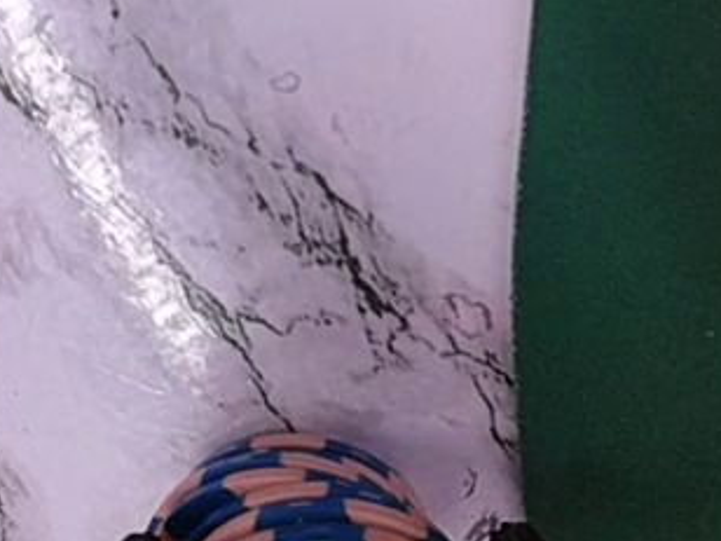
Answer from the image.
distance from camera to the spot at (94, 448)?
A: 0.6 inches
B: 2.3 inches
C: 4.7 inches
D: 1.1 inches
C
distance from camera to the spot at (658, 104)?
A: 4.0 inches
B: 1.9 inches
A
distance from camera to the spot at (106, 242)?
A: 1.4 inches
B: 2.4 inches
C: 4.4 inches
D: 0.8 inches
C
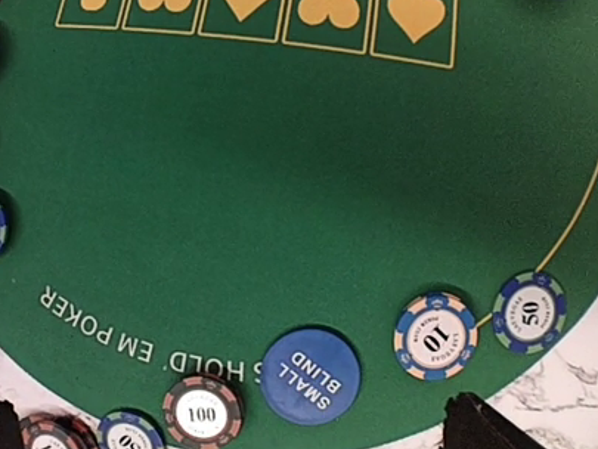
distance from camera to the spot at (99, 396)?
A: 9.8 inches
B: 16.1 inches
A
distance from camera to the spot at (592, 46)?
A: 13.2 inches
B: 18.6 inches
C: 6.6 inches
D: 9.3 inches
D
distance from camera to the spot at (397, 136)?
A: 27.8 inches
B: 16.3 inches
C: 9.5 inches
C
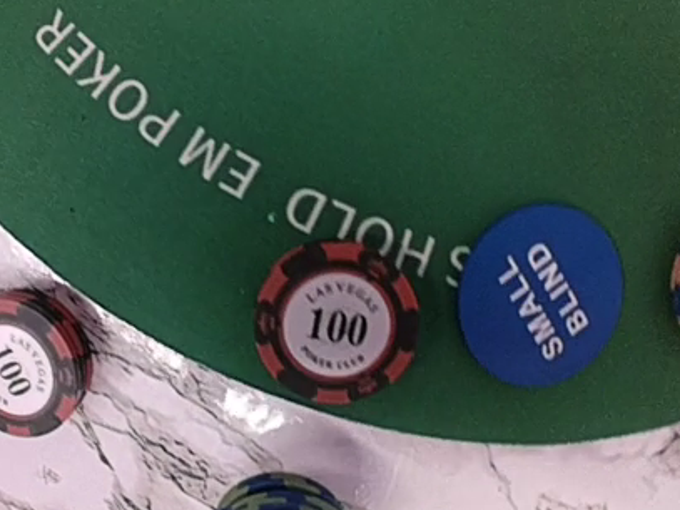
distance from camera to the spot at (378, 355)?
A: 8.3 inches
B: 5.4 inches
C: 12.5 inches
B
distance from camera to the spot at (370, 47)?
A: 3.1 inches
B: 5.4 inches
B
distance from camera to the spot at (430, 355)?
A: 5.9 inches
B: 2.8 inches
A
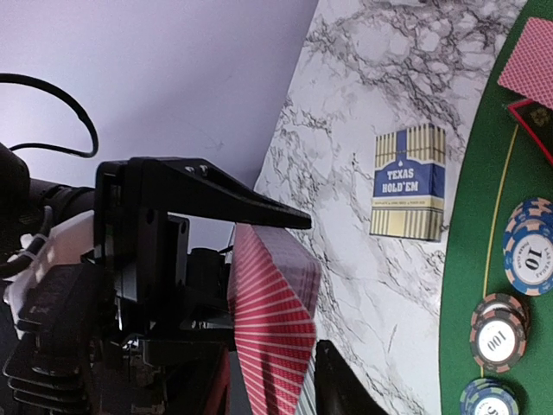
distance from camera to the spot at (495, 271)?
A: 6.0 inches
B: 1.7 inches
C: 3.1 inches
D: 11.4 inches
A
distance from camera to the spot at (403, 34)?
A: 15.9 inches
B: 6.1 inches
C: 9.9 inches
C
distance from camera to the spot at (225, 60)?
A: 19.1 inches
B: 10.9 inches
A
